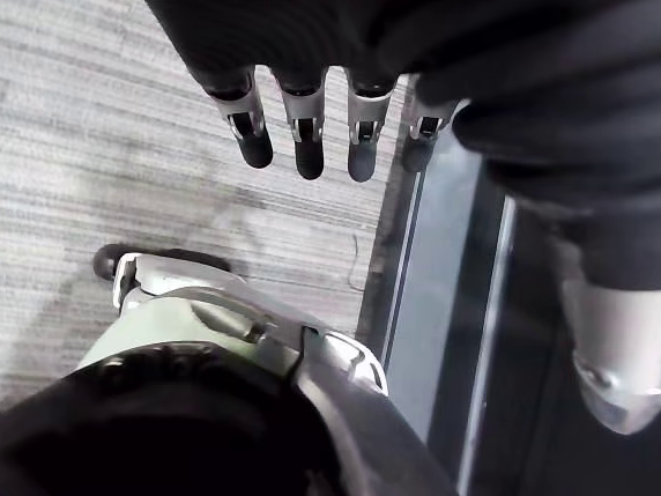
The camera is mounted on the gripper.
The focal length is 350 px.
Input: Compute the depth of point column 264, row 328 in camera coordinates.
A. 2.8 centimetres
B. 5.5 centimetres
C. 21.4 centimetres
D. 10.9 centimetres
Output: C.
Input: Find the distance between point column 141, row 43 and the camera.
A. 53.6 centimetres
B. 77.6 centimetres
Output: A.
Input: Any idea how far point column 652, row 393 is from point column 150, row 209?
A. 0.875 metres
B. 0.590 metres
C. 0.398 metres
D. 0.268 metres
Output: B.
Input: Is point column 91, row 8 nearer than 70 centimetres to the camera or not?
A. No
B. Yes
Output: B.
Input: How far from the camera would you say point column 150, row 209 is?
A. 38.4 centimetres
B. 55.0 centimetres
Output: B.
